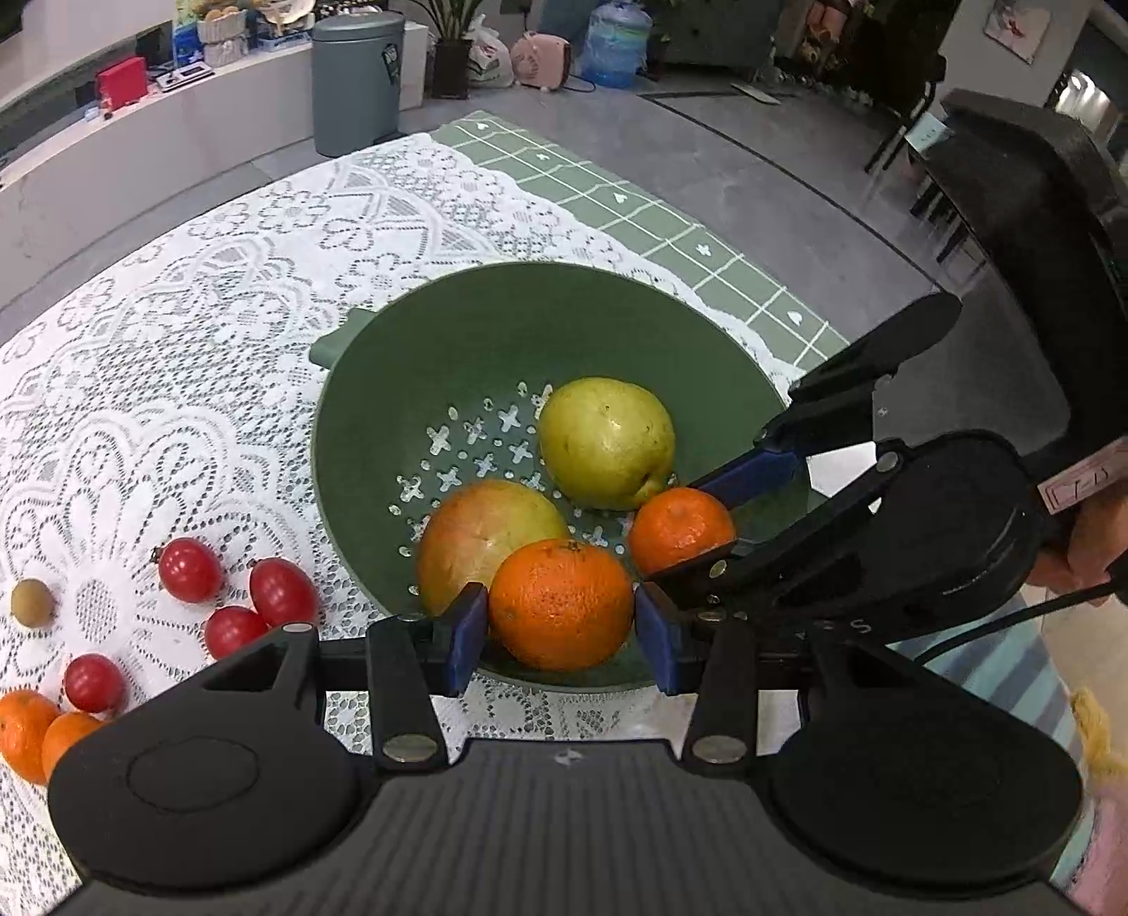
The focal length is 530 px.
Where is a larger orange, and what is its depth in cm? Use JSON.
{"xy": [562, 599], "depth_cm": 13.5}
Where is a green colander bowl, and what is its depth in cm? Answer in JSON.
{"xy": [440, 382], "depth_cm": 25.7}
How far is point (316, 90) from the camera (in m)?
1.013
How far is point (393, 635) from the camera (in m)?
0.095
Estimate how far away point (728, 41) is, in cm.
211.2
